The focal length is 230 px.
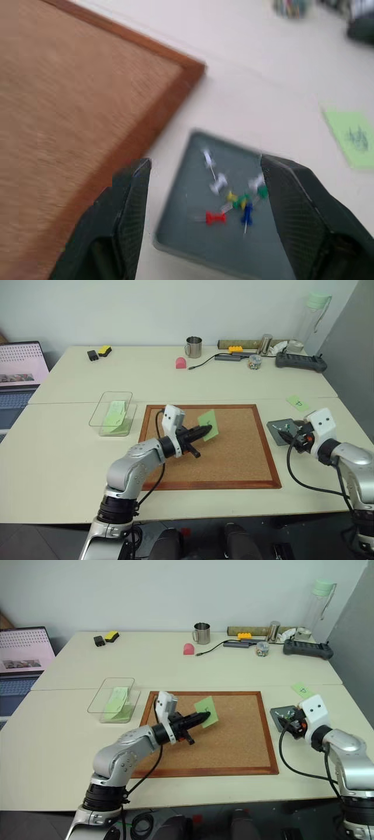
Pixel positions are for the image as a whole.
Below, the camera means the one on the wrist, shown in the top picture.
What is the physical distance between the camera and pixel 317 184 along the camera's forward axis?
0.07 m

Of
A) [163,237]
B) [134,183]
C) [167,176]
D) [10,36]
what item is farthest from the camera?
[10,36]

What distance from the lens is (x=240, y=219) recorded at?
165 mm

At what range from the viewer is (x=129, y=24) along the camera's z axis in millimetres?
254

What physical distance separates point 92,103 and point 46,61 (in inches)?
2.39

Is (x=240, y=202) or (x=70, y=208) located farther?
(x=240, y=202)

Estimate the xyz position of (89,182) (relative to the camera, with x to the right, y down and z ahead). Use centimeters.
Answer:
(-5.9, 2.6, 14.2)

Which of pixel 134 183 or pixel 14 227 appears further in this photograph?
pixel 14 227

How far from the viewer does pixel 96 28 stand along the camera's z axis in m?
0.23

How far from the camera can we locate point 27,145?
0.485 ft

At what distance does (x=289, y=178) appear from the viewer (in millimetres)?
74

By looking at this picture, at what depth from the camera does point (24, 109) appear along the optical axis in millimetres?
163

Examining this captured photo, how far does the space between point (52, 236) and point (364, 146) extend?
287 millimetres

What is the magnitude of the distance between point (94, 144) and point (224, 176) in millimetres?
99

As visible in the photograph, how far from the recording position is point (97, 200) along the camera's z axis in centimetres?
6.8

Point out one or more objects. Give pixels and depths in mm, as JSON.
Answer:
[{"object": "tray", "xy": [187, 215], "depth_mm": 157}]

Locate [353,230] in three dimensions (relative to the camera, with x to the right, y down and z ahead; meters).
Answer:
(0.043, 0.023, 0.058)
